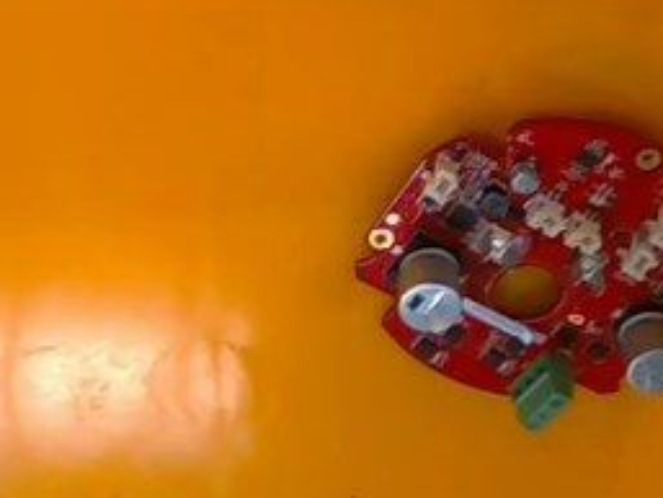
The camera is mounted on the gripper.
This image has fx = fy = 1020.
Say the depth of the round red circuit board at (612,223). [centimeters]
25.4 cm
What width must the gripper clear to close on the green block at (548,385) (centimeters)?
1.9 cm
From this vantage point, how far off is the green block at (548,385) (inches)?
10.7 in
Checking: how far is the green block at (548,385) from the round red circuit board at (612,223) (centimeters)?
4.9 cm
